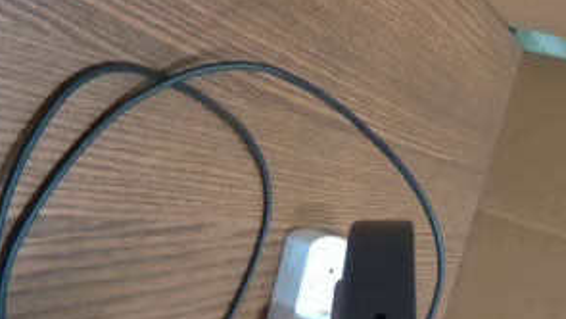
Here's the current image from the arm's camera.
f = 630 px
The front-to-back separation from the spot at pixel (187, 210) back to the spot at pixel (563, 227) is 33.9 cm.
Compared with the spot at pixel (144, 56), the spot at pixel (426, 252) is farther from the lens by 36.1 cm.
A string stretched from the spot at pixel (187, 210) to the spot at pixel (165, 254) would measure 2.8 cm.
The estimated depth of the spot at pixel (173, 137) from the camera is 35.9 cm.
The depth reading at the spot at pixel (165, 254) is 37.5 cm.
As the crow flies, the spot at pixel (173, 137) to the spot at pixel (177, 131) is 0.4 cm.
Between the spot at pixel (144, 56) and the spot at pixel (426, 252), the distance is 45.6 cm.
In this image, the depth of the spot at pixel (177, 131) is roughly 36.0 cm.
